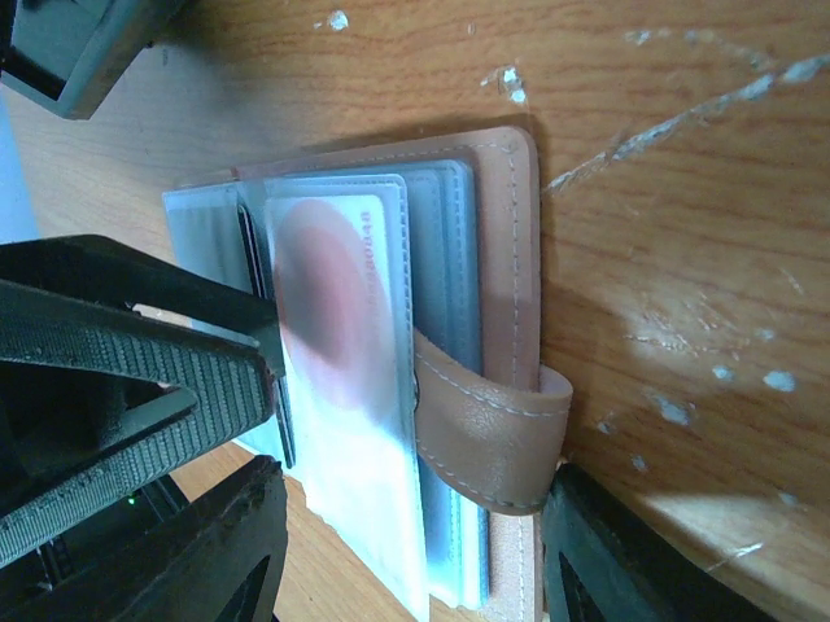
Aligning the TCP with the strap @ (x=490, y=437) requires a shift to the right.
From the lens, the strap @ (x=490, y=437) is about 8.0 centimeters away.
